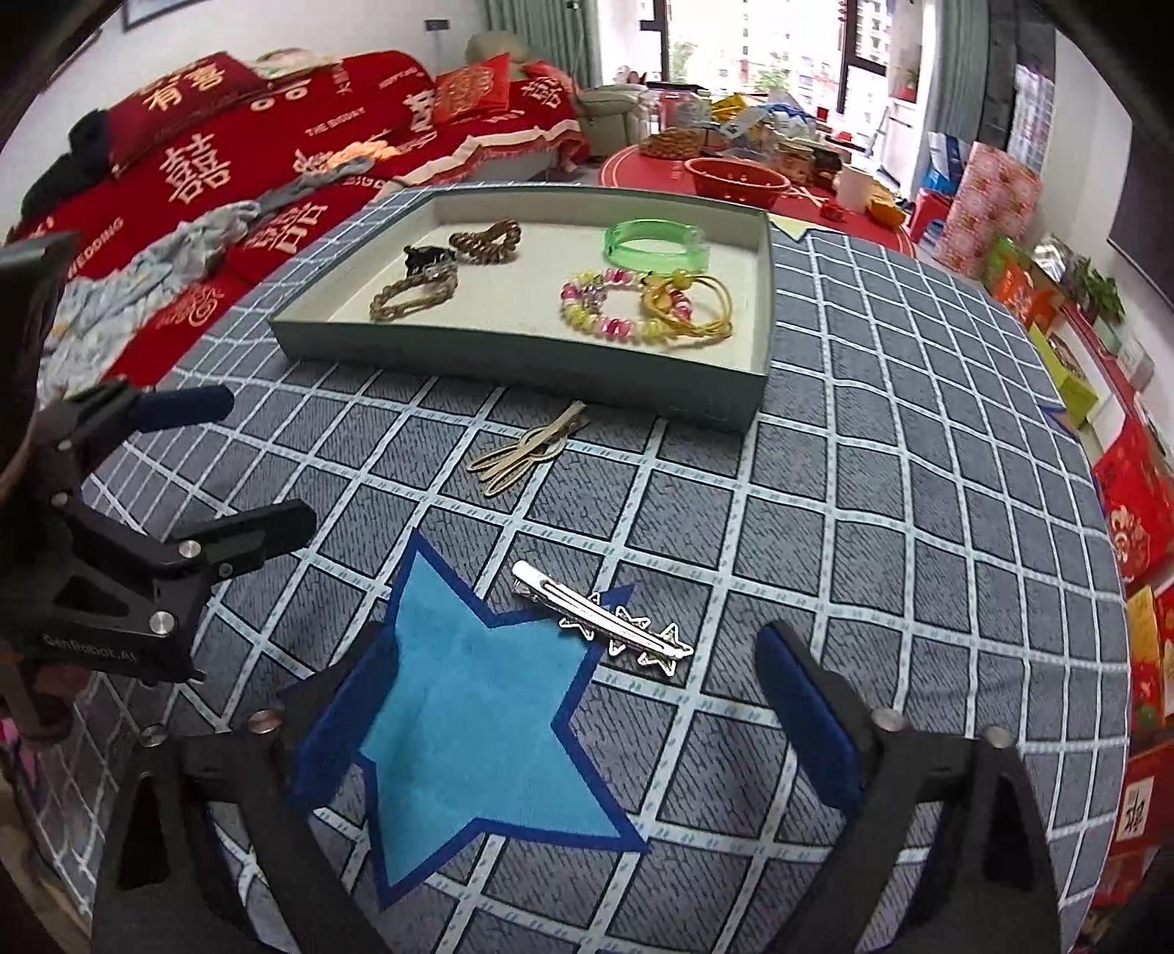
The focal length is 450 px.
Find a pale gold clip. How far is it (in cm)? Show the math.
Pixel: (530, 448)
Endpoints: (478, 481), (585, 421)
Apparent span = sqrt((585 - 478)^2 + (481 - 421)^2) = 123 px
Physical span ≈ 5.2 cm
Distance = focal length * physical span / apparent span = 450 * 5.2 / 123 = 19.0 cm
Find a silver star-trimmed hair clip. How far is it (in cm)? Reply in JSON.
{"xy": [604, 622], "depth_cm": 14.0}
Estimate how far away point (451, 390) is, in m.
0.21
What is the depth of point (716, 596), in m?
0.15
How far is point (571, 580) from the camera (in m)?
0.15
